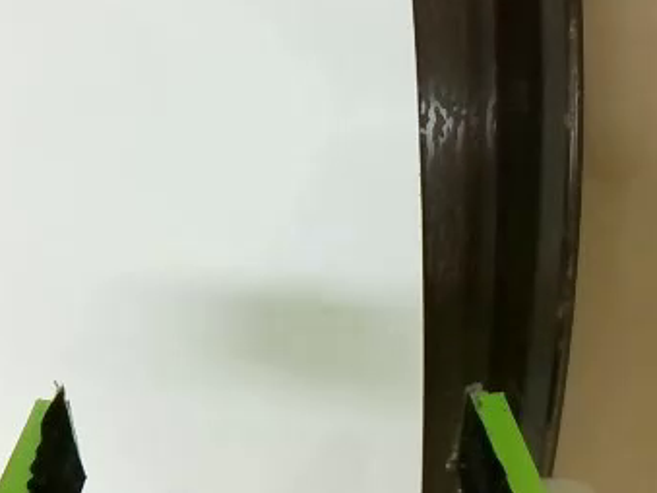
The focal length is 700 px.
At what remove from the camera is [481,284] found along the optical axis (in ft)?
0.580

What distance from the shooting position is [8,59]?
0.197m

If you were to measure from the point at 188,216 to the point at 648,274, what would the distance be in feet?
0.410

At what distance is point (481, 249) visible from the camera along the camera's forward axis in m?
0.174

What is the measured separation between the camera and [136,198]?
197mm

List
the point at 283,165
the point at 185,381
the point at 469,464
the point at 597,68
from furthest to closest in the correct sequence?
the point at 185,381
the point at 283,165
the point at 597,68
the point at 469,464

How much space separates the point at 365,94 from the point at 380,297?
53mm

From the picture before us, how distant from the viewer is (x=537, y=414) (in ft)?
0.566

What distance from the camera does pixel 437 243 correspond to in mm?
177

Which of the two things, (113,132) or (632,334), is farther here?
(113,132)

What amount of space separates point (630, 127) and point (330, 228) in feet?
0.266

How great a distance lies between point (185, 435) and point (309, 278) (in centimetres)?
7.1

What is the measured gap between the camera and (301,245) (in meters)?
0.187

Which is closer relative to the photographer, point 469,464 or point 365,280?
point 469,464

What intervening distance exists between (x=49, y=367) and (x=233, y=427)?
6.9cm

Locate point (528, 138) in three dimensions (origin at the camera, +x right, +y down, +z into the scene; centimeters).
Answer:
(4.8, -2.5, 16.0)

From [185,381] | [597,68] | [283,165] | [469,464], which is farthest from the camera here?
[185,381]

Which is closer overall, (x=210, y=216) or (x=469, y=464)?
(x=469, y=464)

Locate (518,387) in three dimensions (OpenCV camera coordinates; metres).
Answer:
(0.050, 0.037, 0.178)

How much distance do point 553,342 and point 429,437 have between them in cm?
4.8

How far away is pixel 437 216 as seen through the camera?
0.175 m

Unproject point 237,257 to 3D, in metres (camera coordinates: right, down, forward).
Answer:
(-0.025, 0.003, 0.193)

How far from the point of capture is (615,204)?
0.165m
